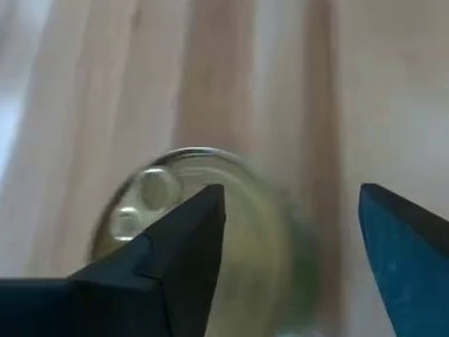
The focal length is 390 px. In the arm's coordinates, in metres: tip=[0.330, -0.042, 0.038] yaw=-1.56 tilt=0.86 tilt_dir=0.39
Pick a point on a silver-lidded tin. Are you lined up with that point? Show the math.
Silver-lidded tin: at (263, 303)
Spot straight below the gripper: (338, 233)
Gap right in the image ≈ -0.029 m
Gap up in the image ≈ -0.025 m
Image right, in the arm's axes = (cos(yaw), sin(yaw)) = (cos(-1.56), sin(-1.56)) = (0.011, -1.000)
Image up, in the arm's axes = (-sin(yaw), cos(yaw)) = (1.000, 0.011)
Move = gap right · image right + gap up · image up = -0.029 · (0.011, -1.000) + (-0.025) · (1.000, 0.011) = (-0.025, 0.029) m
Target = tip + move = (0.330, -0.042) + (-0.025, 0.029) = (0.305, -0.013) m
Length of the move = √((-0.025)² + 0.029²) = 0.038 m
Lined up (within 0.02 m)? 0.038 ≥ 0.02, so no
